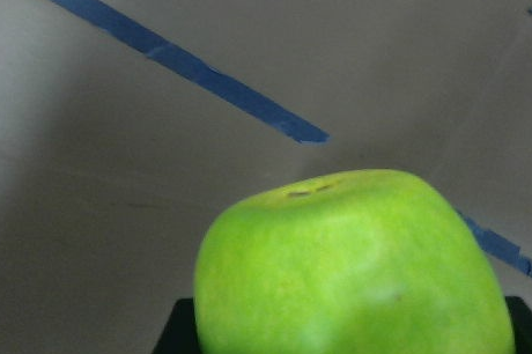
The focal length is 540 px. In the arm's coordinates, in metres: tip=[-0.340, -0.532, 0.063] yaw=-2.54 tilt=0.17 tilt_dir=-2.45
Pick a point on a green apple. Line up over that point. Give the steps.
Green apple: at (344, 285)
Spot straight below the gripper: (346, 314)
Offset right in the image ≈ -0.008 m
Offset up in the image ≈ 0.022 m
Image right, in the arm's axes = (cos(yaw), sin(yaw)) = (cos(-2.54), sin(-2.54)) = (-0.824, -0.566)
Image up, in the arm's axes = (-sin(yaw), cos(yaw)) = (0.566, -0.824)
Move = offset right · image right + offset up · image up = -0.008 · (-0.824, -0.566) + 0.022 · (0.566, -0.824) = (0.019, -0.014) m
New position = tip + move = (-0.340, -0.532) + (0.019, -0.014) = (-0.321, -0.546) m
Distance to move = √(0.019² + (-0.014)²) = 0.024 m
Already lined up (within 0.02 m)? 0.024 ≥ 0.02, so no
